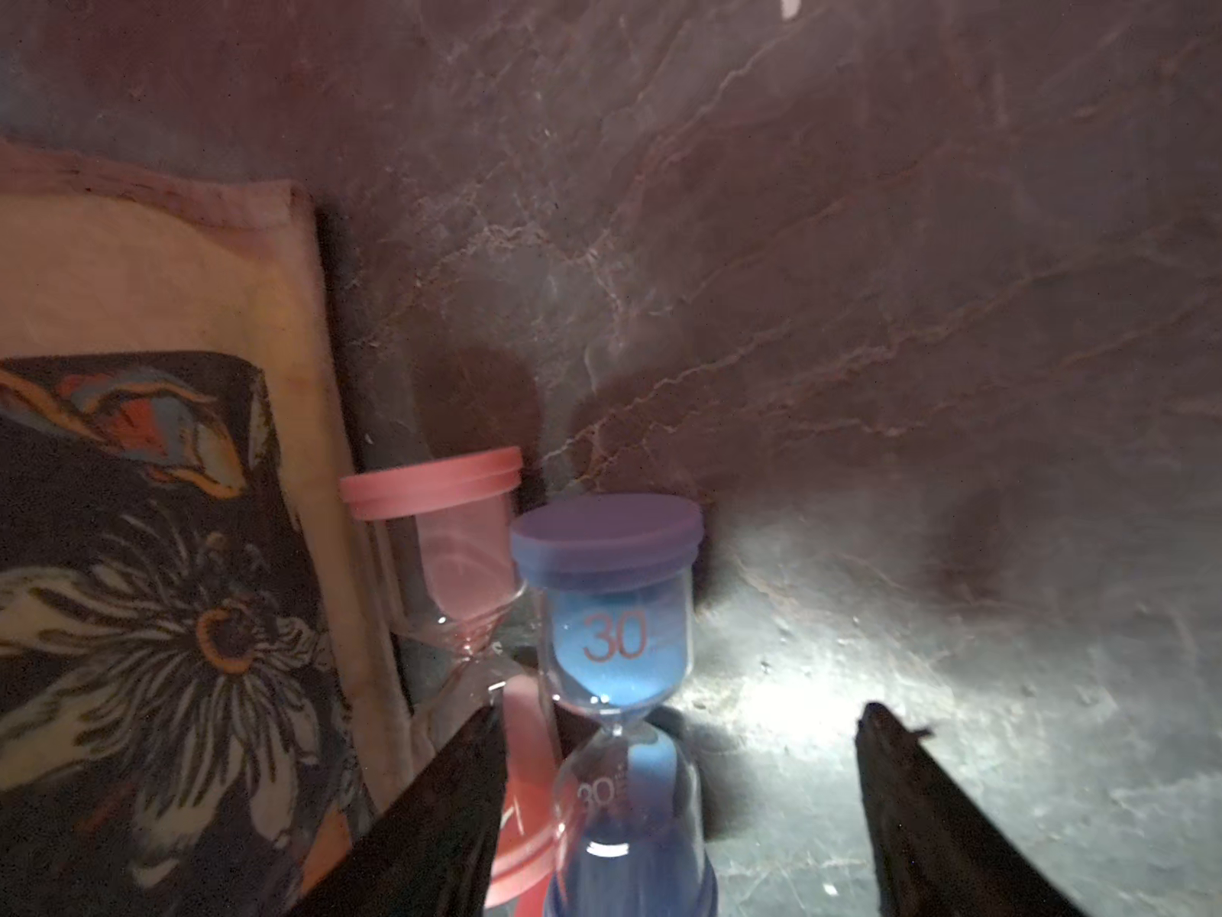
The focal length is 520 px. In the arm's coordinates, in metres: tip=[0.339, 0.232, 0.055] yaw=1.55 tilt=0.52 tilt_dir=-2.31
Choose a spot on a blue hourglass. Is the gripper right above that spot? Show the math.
Blue hourglass: pixel (619, 635)
Where the gripper would land: (743, 638)
Error right in the picture ≈ -0.016 m
Error up in the picture ≈ 0.014 m
Picture right, in the arm's axes = (cos(yaw), sin(yaw)) = (cos(1.55), sin(1.55)) = (0.021, 1.000)
Picture up, in the arm's axes = (-sin(yaw), cos(yaw)) = (-1.000, 0.021)
Move = error right × picture right + error up × picture up = -0.016 × (0.021, 1.000) + 0.014 × (-1.000, 0.021) = (-0.014, -0.016) m
New position = tip + move = (0.339, 0.232) + (-0.014, -0.016) = (0.325, 0.216) m
Length of the move = √((-0.014)² + (-0.016)²) = 0.021 m
Lined up (within 0.02 m)? 0.021 ≥ 0.02, so no
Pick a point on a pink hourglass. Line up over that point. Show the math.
Pink hourglass: pixel (465, 547)
Where the gripper would land: (743, 638)
Error right in the picture ≈ -0.064 m
Error up in the picture ≈ 0.023 m
Picture right, in the arm's axes = (cos(yaw), sin(yaw)) = (cos(1.55), sin(1.55)) = (0.021, 1.000)
Picture up, in the arm's axes = (-sin(yaw), cos(yaw)) = (-1.000, 0.021)
Move = error right × picture right + error up × picture up = -0.064 × (0.021, 1.000) + 0.023 × (-1.000, 0.021) = (-0.024, -0.064) m
New position = tip + move = (0.339, 0.232) + (-0.024, -0.064) = (0.315, 0.168) m
Length of the move = √((-0.024)² + (-0.064)²) = 0.068 m
Lined up before the move (within 0.02 m)? 0.068 ≥ 0.02, so no
